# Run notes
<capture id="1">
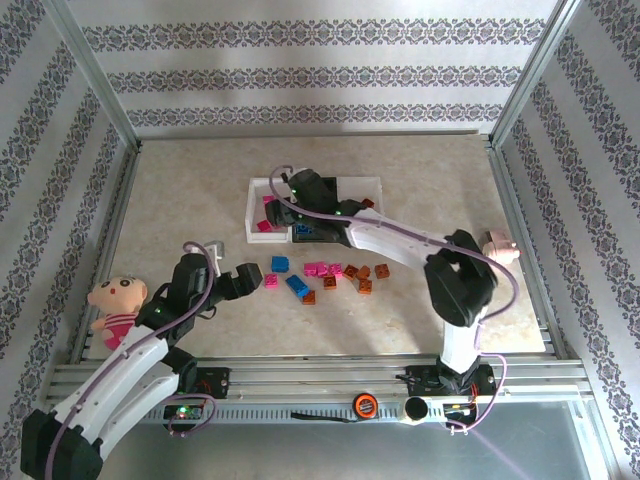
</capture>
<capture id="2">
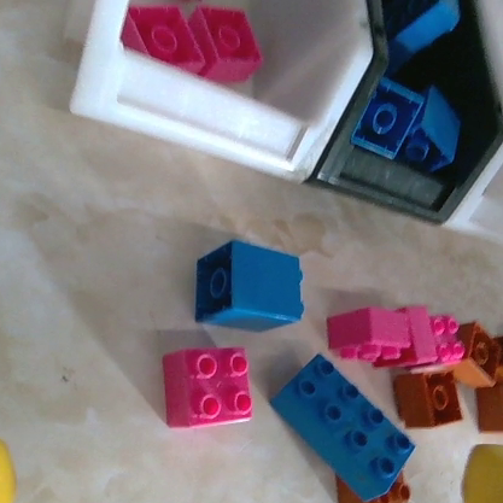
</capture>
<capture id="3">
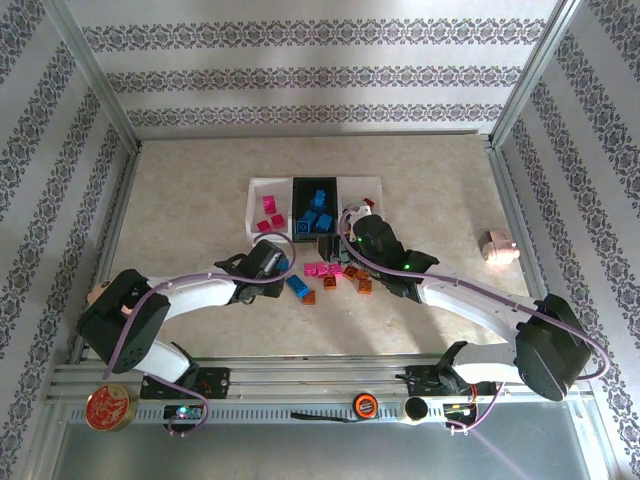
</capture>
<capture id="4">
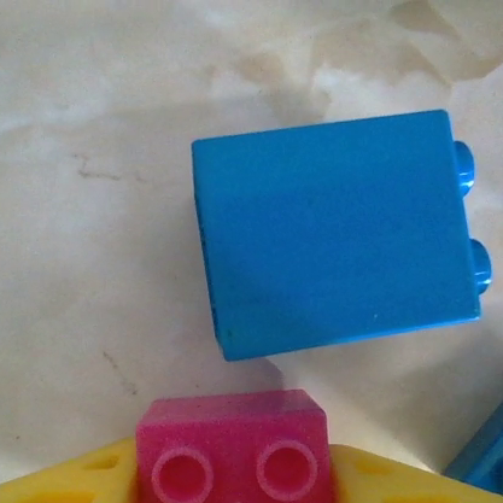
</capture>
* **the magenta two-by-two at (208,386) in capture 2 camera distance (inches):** 7.7
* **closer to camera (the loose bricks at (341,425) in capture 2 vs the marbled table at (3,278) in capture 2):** marbled table
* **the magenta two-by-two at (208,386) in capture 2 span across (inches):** 1.4
